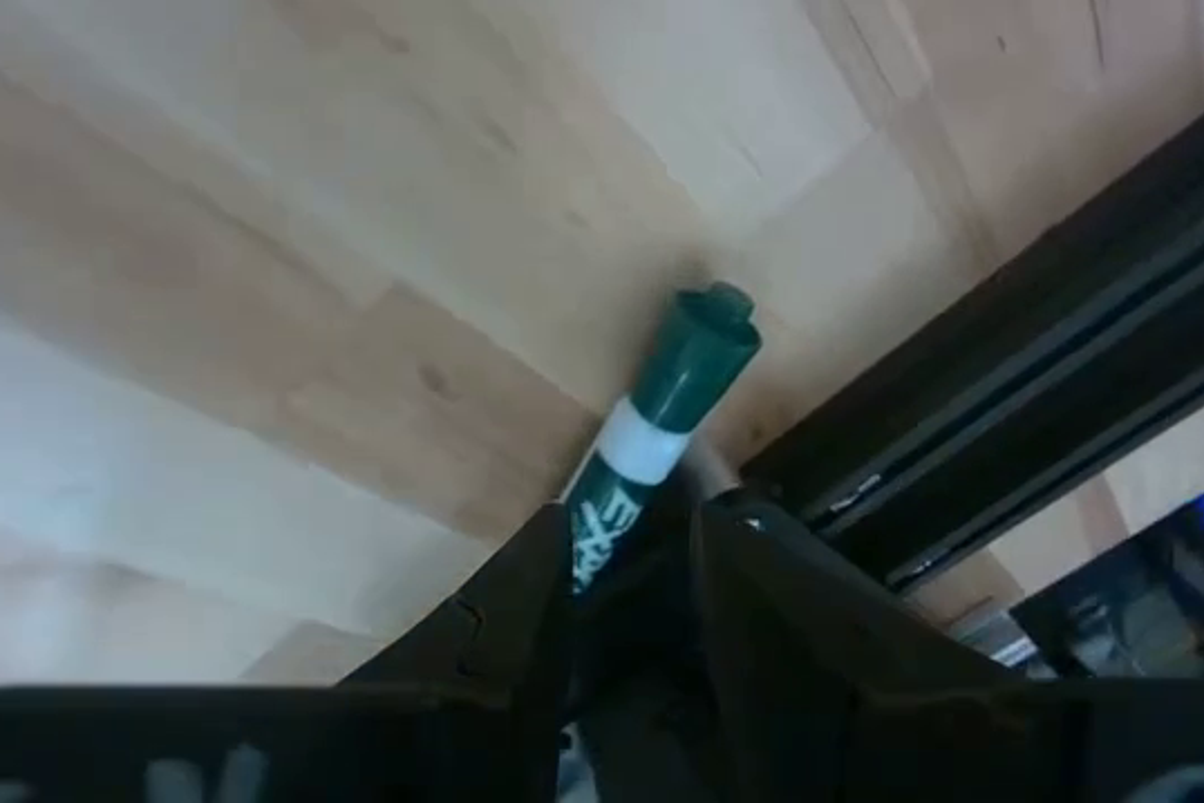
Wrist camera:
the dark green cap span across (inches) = 0.6
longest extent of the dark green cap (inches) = 1.2
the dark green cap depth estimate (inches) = 5.2
